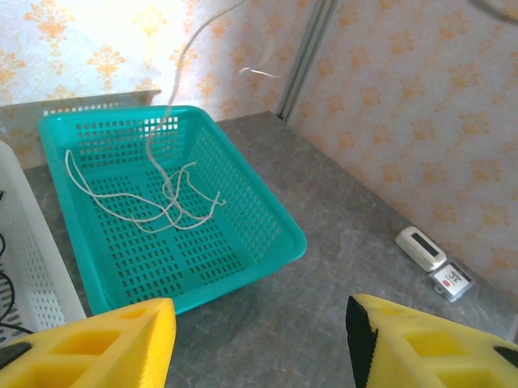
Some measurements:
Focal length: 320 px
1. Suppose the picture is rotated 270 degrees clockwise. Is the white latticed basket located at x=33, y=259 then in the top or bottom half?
bottom
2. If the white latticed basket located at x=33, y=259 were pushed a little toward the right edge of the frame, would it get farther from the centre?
no
